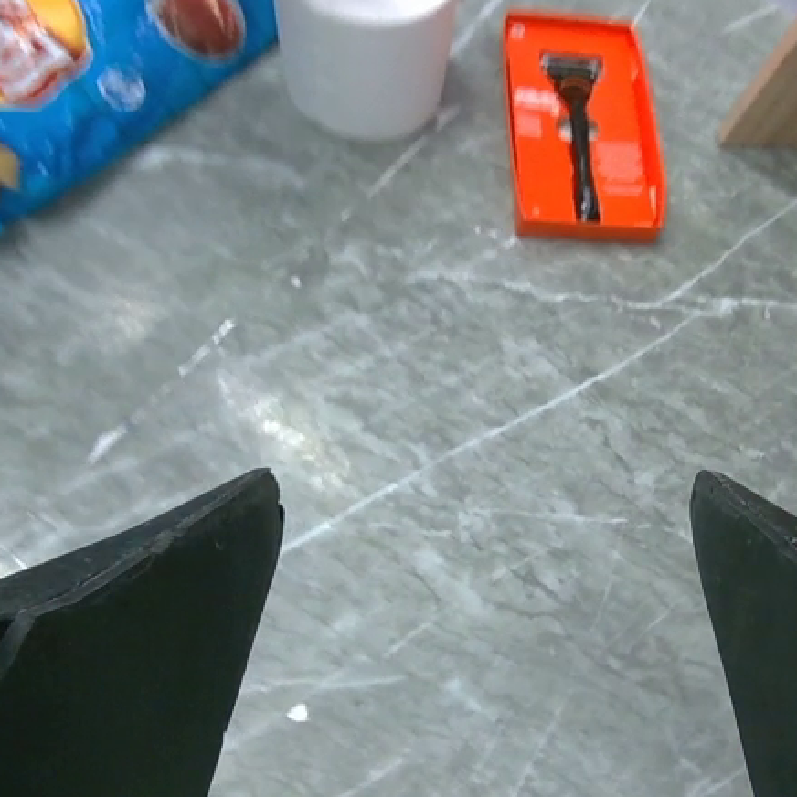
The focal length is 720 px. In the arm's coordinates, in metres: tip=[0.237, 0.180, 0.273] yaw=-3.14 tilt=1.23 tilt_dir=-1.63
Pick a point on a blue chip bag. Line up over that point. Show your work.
Blue chip bag: pixel (46, 66)
Where the gripper would land: (423, 594)
Error right in the picture ≈ -0.235 m
Error up in the picture ≈ 0.288 m
Picture right, in the arm's axes = (cos(yaw), sin(yaw)) = (cos(-3.14), sin(-3.14)) = (-1.000, -0.002)
Picture up, in the arm's axes = (-sin(yaw), cos(yaw)) = (0.002, -1.000)
Move = error right × picture right + error up × picture up = -0.235 × (-1.000, -0.002) + 0.288 × (0.002, -1.000) = (0.236, -0.288) m
Goal = tip + move = (0.237, 0.180) + (0.236, -0.288) = (0.473, -0.108) m
Distance to move = √(0.236² + (-0.288)²) = 0.372 m
Already lined up (within 0.02 m)? 0.372 ≥ 0.02, so no
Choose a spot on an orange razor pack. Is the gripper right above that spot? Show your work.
Orange razor pack: pixel (587, 148)
Where the gripper would land: (423, 594)
Error right in the picture ≈ 0.097 m
Error up in the picture ≈ 0.294 m
Picture right, in the arm's axes = (cos(yaw), sin(yaw)) = (cos(-3.14), sin(-3.14)) = (-1.000, -0.002)
Picture up, in the arm's axes = (-sin(yaw), cos(yaw)) = (0.002, -1.000)
Move = error right × picture right + error up × picture up = 0.097 × (-1.000, -0.002) + 0.294 × (0.002, -1.000) = (-0.096, -0.294) m
Goal = tip + move = (0.237, 0.180) + (-0.096, -0.294) = (0.141, -0.114) m
Distance to move = √((-0.096)² + (-0.294)²) = 0.309 m
Lined up (within 0.02 m)? 0.309 ≥ 0.02, so no
